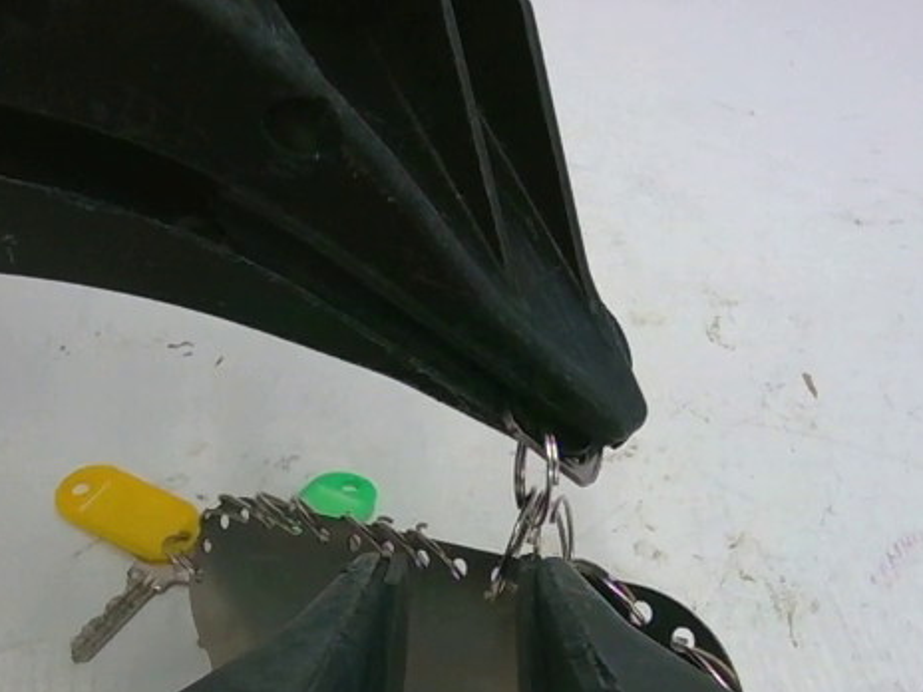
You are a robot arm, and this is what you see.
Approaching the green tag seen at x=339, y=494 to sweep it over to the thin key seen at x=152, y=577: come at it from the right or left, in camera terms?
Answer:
Right.
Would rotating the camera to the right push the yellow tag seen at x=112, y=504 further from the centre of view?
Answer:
Yes.
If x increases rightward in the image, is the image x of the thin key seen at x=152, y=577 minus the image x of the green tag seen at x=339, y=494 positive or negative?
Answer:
Negative.
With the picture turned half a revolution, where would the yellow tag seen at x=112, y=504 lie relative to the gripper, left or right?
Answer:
Right.
